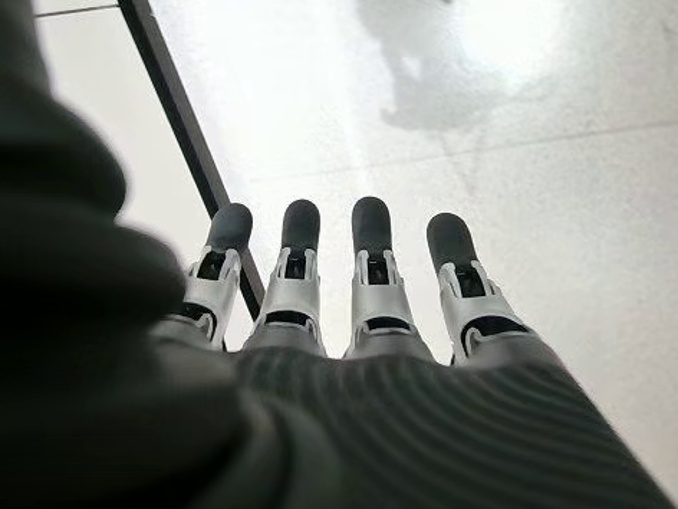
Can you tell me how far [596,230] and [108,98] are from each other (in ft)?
2.101

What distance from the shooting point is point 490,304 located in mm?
93

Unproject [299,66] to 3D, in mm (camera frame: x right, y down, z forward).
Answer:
(-53, -255, 558)

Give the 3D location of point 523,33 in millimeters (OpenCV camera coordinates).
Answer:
(210, -252, 484)

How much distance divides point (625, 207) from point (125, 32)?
670mm

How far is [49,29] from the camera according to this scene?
15.81 inches

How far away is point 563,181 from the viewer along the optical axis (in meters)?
0.567

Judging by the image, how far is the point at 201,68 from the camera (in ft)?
1.916

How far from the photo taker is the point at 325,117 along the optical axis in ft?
1.931

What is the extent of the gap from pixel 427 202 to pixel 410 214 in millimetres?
33

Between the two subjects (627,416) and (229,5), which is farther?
(627,416)

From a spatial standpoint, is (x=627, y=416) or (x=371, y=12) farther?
(x=627, y=416)

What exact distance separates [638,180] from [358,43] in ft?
1.269

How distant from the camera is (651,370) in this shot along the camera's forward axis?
2.269ft

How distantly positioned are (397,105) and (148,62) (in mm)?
335

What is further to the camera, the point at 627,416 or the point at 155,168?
the point at 627,416

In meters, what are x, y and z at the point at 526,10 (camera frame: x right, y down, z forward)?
(0.209, -0.272, 0.472)

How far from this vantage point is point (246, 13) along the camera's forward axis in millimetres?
534

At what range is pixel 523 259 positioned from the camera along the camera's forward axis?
635 millimetres

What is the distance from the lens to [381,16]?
0.505 m

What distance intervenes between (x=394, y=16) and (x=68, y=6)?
369mm
